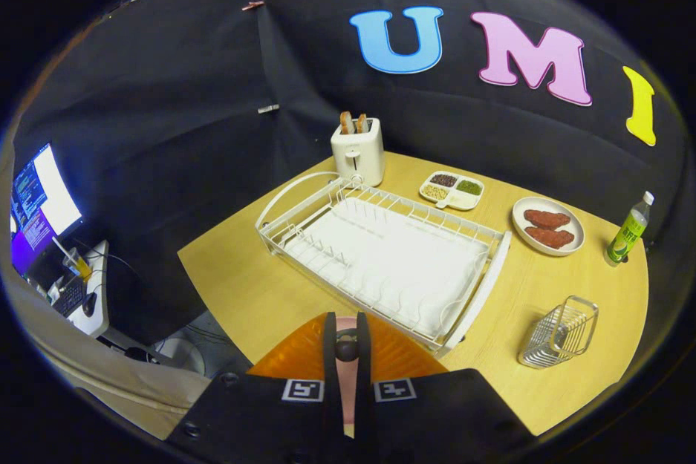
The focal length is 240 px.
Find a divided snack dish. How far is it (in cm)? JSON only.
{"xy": [452, 190], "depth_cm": 58.4}
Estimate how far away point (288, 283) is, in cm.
42.5
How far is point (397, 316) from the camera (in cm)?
34.1
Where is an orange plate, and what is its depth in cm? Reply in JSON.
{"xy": [291, 355], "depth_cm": 8.8}
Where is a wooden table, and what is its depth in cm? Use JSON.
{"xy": [232, 278], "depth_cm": 44.5}
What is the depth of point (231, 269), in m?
0.465
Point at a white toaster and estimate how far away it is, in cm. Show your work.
Position in the image: (359, 151)
Edge pixels: (333, 156), (382, 150)
Apparent size = sqrt((382 - 333)**2 + (156 - 150)**2) = 49 px
Actual size ~ 12.5 cm
Distance from the camera = focal length * actual size / apparent size = 240 * 12.5 / 49 = 61.2 cm
